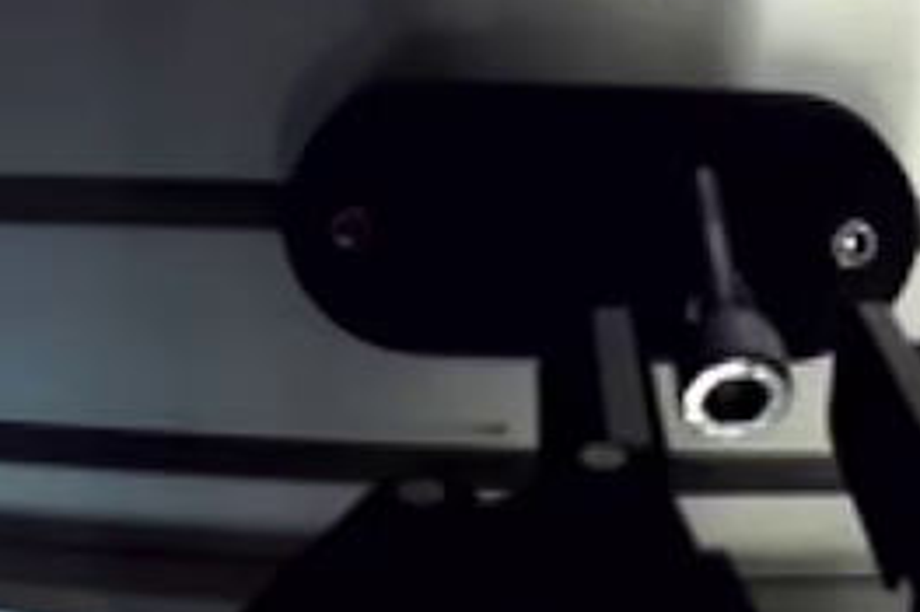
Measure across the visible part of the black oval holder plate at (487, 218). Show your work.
Actual span ≈ 10.4 cm
Opposite edges: (285, 220), (918, 220)
Span in the image = 918 - 285 = 633 px
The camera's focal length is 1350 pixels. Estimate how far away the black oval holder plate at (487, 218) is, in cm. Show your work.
Depth = focal length · actual span / span in the image = 1350 · 10.4 / 633 = 22.2 cm
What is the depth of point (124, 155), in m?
0.222
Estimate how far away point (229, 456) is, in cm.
24.7
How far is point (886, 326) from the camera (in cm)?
16.9
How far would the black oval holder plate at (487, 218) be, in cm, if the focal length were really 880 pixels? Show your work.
Depth = focal length · actual span / span in the image = 880 · 10.4 / 633 = 14.5 cm
